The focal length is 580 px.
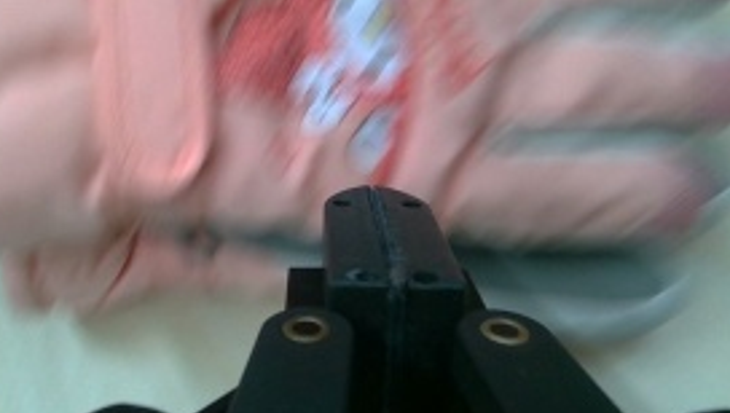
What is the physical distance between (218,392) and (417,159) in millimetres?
96

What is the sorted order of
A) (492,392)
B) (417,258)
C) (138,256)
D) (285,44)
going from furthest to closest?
1. (138,256)
2. (285,44)
3. (417,258)
4. (492,392)

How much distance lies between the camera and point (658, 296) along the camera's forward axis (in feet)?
0.570

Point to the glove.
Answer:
[309, 81]

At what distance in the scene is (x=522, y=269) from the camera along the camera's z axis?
7.13 inches

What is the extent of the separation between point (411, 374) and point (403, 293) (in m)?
0.011

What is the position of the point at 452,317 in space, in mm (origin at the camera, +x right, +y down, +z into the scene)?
(11, 14, 78)

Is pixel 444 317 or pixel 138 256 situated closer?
pixel 444 317

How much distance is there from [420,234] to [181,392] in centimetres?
11.7

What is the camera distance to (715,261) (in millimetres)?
176

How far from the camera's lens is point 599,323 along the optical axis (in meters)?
0.172

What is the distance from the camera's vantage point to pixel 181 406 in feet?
0.566

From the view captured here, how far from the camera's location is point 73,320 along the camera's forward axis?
0.189 metres

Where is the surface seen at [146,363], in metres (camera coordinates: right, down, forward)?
(-0.069, 0.050, 0.180)

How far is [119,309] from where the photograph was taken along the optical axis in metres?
0.189

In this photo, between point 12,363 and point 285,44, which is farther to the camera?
point 12,363

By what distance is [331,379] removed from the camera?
0.206 feet

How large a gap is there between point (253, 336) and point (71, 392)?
0.061 meters
